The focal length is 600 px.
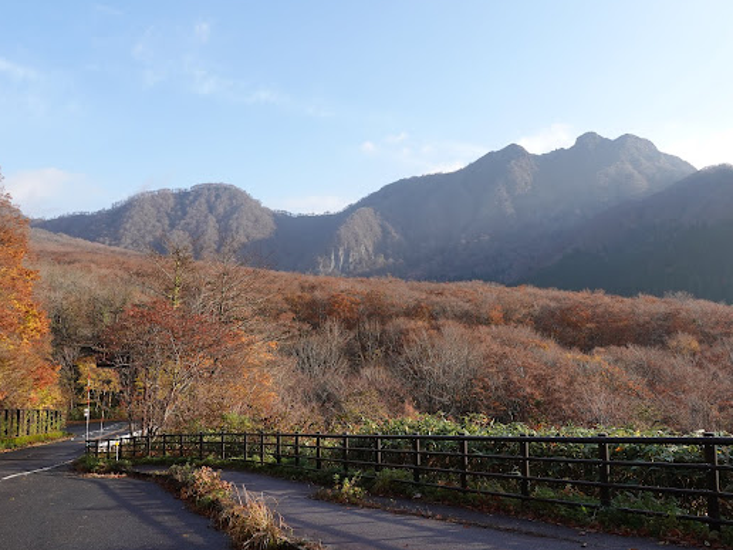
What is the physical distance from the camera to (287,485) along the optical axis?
525 inches

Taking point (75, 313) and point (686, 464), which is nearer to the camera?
point (686, 464)

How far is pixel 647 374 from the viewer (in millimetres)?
42563

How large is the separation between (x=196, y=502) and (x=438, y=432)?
4869 mm

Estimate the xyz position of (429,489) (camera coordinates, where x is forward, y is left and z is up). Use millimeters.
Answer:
(10318, -1047, -3595)

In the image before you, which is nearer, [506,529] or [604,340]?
[506,529]

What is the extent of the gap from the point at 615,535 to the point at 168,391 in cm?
2123

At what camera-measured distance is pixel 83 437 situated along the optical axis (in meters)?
51.2

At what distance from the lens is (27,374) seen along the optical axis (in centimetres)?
3822

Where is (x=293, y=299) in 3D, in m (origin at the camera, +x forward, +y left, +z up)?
(74.78, 9.17, -3.00)

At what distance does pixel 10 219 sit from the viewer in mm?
33651

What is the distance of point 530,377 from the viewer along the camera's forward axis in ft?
126

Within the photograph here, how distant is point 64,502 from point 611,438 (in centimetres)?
1060

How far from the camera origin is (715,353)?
4752 cm

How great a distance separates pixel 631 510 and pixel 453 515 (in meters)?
2.45

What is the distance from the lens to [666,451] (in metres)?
8.27

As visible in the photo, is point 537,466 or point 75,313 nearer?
point 537,466

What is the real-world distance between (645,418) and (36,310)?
34.7 meters

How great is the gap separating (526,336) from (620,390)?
2178cm

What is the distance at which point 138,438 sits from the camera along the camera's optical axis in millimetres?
23871

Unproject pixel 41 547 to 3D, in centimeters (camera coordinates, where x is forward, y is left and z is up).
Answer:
(780, 425, -357)

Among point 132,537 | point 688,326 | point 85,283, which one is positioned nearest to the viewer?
point 132,537

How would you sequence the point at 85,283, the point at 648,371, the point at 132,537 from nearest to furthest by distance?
the point at 132,537
the point at 648,371
the point at 85,283
